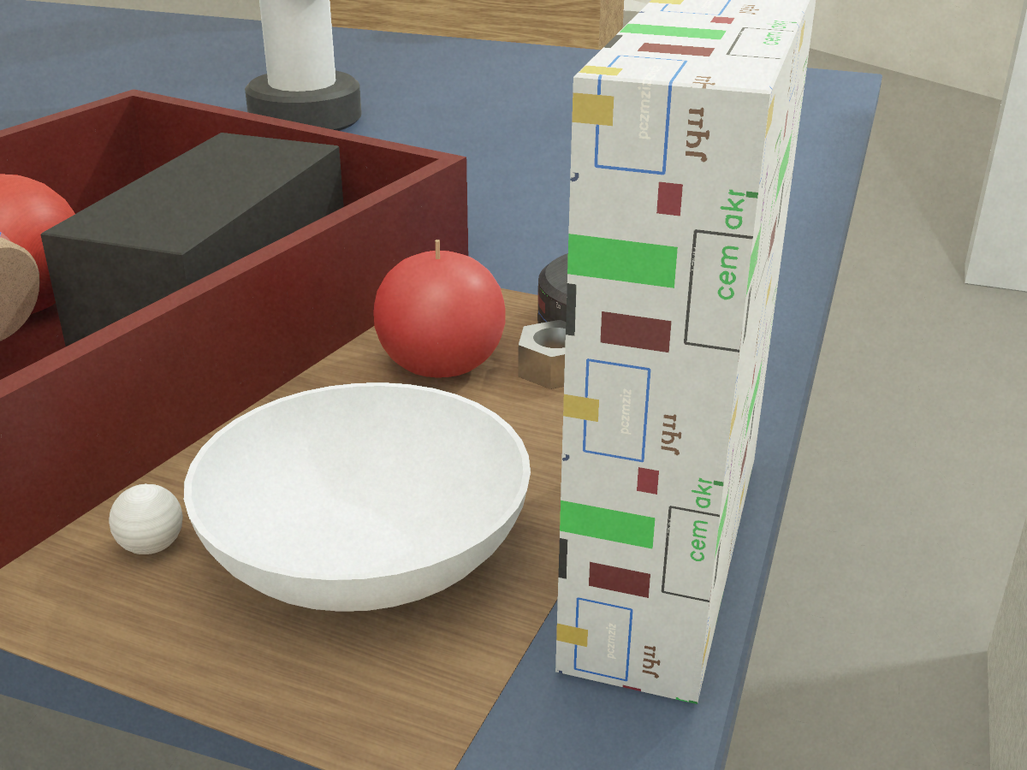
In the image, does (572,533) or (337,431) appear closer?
(572,533)

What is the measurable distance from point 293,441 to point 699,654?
219 mm

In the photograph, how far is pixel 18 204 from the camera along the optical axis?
2.088 ft

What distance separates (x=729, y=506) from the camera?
41.4 cm

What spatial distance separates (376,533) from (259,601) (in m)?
0.06

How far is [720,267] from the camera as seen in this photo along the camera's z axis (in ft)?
1.08

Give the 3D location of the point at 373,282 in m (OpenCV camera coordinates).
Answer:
(-0.083, -0.061, 0.665)

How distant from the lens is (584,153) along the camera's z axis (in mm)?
324

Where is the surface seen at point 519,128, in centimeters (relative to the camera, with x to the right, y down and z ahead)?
(0.6, -23.2, 101.5)

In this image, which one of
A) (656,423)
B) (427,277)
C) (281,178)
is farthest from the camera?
(281,178)

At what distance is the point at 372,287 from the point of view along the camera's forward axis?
0.67 meters

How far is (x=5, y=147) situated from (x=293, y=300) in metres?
0.29

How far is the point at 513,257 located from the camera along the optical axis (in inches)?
30.19

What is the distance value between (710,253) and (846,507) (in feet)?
5.03

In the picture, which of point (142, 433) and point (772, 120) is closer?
point (772, 120)

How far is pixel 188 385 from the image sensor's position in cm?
55.1

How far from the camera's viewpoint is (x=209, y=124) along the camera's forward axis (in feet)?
2.65

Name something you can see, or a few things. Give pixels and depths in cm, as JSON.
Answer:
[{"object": "bowl", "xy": [358, 494], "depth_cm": 52.1}, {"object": "ball", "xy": [145, 518], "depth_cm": 47.2}]
